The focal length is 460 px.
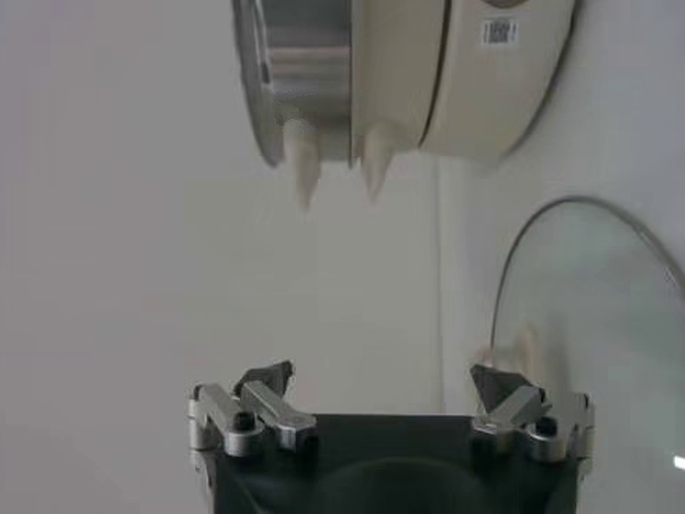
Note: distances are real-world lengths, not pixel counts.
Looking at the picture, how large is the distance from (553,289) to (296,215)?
1.426ft

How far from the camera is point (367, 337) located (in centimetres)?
69.0

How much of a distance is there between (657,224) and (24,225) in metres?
0.834

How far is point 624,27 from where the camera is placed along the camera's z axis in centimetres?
25.7

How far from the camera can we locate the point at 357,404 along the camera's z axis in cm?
68.6

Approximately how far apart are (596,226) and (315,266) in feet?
1.510

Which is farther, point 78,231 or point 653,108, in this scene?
point 78,231

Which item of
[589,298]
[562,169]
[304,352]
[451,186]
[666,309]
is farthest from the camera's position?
[304,352]

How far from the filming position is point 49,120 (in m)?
0.738

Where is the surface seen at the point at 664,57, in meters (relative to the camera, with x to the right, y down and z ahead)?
(0.167, -0.103, 0.227)

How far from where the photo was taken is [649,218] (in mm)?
243

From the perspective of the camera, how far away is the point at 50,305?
2.404ft

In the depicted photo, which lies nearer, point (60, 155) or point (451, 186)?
point (451, 186)

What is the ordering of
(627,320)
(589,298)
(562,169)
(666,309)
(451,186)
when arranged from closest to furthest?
1. (666,309)
2. (627,320)
3. (589,298)
4. (562,169)
5. (451,186)

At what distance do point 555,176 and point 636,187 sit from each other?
0.091 meters

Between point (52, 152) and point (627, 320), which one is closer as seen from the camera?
point (627, 320)

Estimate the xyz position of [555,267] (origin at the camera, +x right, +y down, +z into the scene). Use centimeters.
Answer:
(16.4, 0.8, 34.4)

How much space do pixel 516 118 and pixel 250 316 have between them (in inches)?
19.56

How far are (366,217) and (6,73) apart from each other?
594 mm

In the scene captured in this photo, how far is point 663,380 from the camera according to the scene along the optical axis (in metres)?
0.237

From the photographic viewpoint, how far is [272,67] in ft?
0.956

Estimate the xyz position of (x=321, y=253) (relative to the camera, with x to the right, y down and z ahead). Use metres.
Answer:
(-0.031, -0.005, 0.700)

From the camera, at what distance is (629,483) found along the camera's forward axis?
26.6 cm
